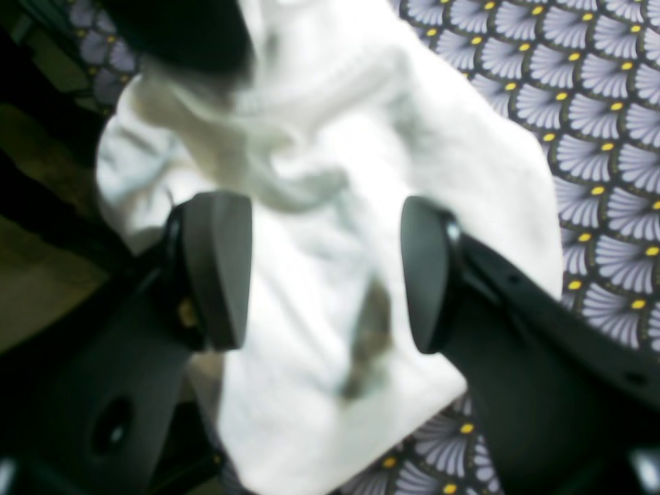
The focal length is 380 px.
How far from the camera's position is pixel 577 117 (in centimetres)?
20.5

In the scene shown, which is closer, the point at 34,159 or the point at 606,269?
the point at 606,269

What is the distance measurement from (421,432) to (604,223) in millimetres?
137

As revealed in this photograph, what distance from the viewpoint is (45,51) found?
1.222 m

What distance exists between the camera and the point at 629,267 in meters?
0.182

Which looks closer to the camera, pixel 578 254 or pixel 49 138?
pixel 578 254

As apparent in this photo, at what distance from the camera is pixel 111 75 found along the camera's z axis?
0.856 ft

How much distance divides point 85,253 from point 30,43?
32.17 inches

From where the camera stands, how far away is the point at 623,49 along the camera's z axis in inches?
8.33

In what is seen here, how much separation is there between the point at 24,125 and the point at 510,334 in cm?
153.0

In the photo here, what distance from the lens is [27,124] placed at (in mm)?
1161

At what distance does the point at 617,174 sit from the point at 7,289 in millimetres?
1384

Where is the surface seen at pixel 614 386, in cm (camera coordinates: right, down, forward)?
(3.9, 1.9, 5.1)

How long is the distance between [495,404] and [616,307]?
144 millimetres

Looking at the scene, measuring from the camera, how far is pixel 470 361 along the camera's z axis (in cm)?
8.3

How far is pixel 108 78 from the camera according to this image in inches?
10.27

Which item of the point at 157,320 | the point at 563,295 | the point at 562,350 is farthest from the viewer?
the point at 563,295

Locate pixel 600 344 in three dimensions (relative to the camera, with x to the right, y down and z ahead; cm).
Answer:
(4.3, 1.5, 6.0)

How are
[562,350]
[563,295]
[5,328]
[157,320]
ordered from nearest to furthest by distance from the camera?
[562,350]
[157,320]
[563,295]
[5,328]

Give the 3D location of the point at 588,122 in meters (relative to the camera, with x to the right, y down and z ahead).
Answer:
(0.139, -0.068, 0.204)

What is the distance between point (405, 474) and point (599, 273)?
133 millimetres

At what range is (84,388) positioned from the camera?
59 mm

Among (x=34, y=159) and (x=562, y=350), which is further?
(x=34, y=159)
